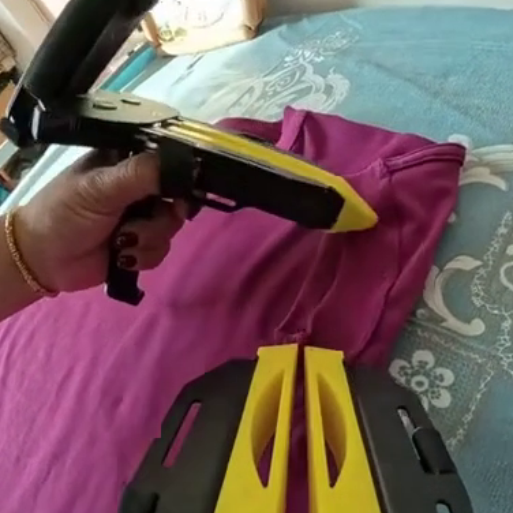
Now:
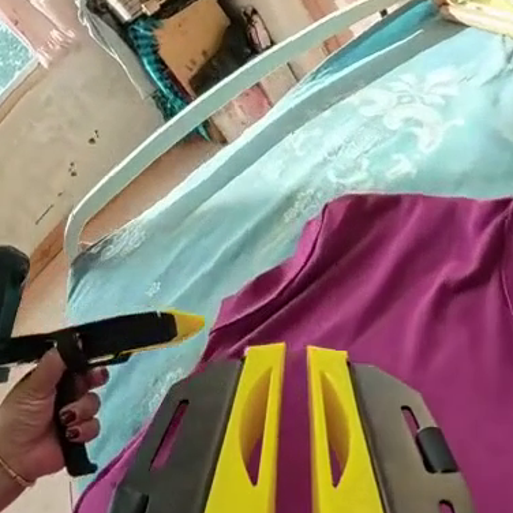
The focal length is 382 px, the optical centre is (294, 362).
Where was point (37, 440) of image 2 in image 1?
moved
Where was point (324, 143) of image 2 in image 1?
hidden
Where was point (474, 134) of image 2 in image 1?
hidden
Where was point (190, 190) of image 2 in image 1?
out of view
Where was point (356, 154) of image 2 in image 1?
hidden
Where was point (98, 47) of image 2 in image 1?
out of view
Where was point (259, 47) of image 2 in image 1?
hidden
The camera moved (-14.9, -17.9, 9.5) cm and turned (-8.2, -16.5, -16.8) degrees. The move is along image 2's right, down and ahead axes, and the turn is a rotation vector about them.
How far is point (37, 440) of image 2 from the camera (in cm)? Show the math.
Match in image 1: it moved, so can't triangulate
Depth by eye: about 26.3 cm
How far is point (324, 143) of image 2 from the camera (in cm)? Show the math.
Match in image 1: hidden, so can't triangulate
Depth by eye: about 45.2 cm
